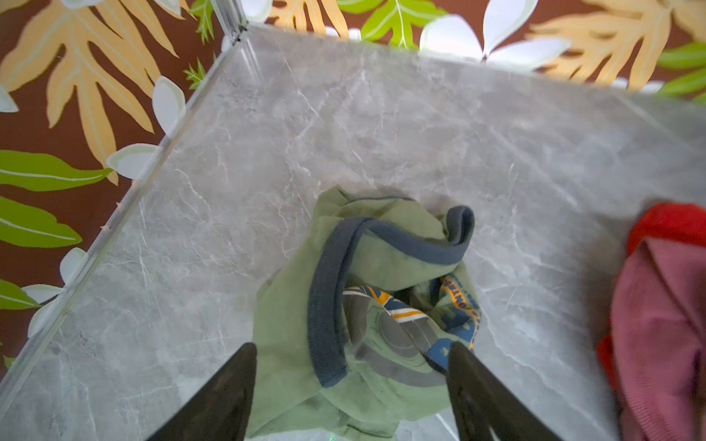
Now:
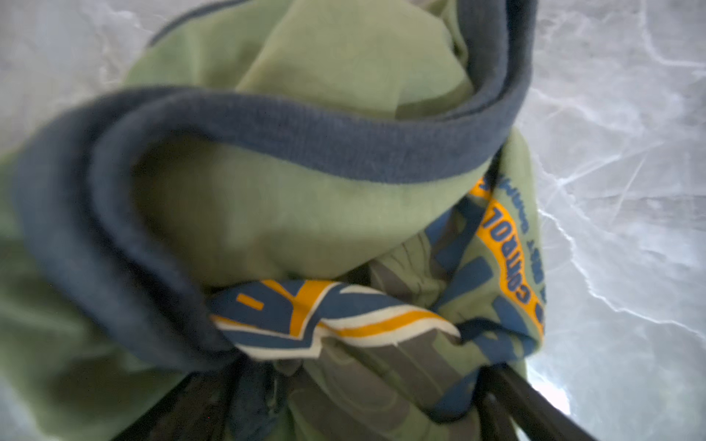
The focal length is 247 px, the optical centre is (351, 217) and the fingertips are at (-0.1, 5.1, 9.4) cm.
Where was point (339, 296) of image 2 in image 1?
[392, 302]
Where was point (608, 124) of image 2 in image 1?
[502, 271]
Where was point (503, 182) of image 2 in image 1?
[455, 278]
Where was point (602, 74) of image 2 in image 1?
[499, 251]
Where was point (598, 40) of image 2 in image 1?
[498, 238]
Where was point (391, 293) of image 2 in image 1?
[416, 308]
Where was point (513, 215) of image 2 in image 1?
[457, 286]
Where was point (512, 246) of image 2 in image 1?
[457, 292]
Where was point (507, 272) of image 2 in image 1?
[456, 299]
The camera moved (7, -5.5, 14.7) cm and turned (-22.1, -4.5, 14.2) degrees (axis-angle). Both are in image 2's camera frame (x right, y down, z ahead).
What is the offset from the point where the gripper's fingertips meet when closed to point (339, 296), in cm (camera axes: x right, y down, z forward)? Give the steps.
In image 1: (392, 302)
Lens distortion: small, but non-square pixels can throw off triangulation
Depth ≈ 7.0 cm
Right of the camera = (x - centre x) * depth / focal length = (339 - 351) * 7.0 / 247 = -0.3 cm
Down from the camera = (y - centre y) * depth / focal length = (296 - 217) * 7.0 / 247 = 2.2 cm
Offset = (right, down, depth) - fingertips = (-0.3, 2.2, 7.0) - (-0.1, 5.1, 9.4) = (-0.2, -2.9, -2.4) cm
Between the fingers? no
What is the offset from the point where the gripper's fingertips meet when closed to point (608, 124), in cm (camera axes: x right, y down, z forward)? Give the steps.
In image 1: (502, 271)
Lens distortion: small
Corrected for the turn = (502, 271) rotated by (22.1, 4.5, -14.2) degrees = (531, 131)
Shift in x = 531 - 608 = -77 px
Pixels from centre = 531 - 351 = 180 px
Depth = (focal length * move right - pixels from centre * move ahead) / shift = (247 * 7 - 180 * 14.7) / (-77) = (1729 - 2646) / (-77) = -917 / (-77) = 11.9 cm
Right of the camera ≈ 12.4 cm
Down from the camera ≈ -4.2 cm
Offset = (right, down, depth) - fingertips = (12.4, -4.2, 11.9) - (-0.1, 5.1, 9.4) = (12.5, -9.3, 2.5) cm
Between the fingers? no
